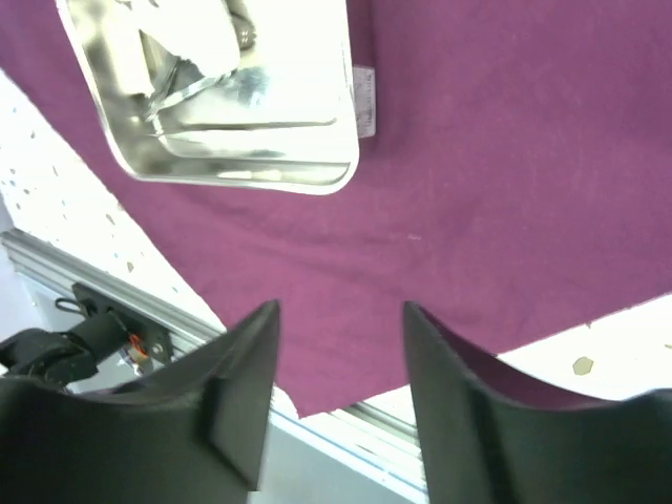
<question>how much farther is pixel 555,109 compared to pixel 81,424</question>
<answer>17.4 centimeters</answer>
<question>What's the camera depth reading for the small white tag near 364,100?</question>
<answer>24.6 centimeters</answer>
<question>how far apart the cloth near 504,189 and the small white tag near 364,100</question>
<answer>10.0 centimeters</answer>
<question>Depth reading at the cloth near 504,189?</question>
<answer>24.9 centimeters</answer>
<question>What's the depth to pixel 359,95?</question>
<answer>24.0 centimeters</answer>
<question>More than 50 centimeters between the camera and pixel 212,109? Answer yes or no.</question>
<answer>no</answer>
